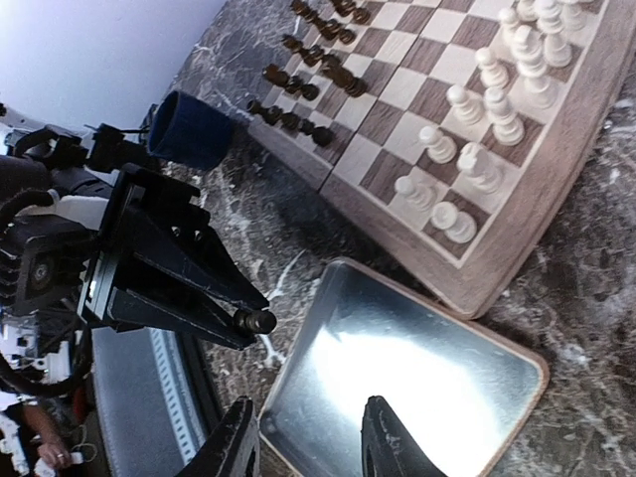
* **the board @ (x=415, y=47) from gripper fingertips:** 24 centimetres
